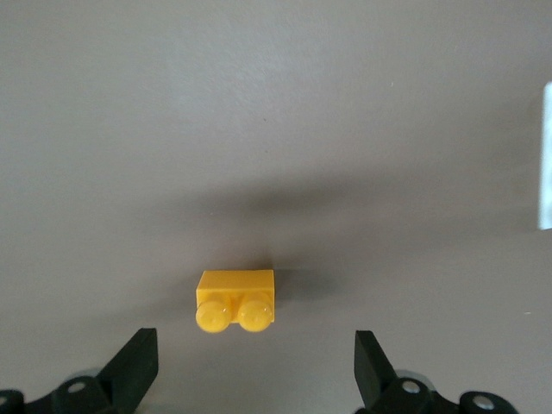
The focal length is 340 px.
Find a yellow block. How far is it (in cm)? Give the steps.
Position in the image: (233, 297)
Edge pixels: (197, 301), (273, 301)
Apparent span = 273 − 197 = 76 px
True span ≈ 6.1 cm
Depth = focal length × true span ÷ apparent span = 340 × 6.1 ÷ 76 = 27.3 cm
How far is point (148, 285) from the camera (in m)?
0.298
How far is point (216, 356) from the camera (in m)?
0.319
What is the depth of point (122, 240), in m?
0.288
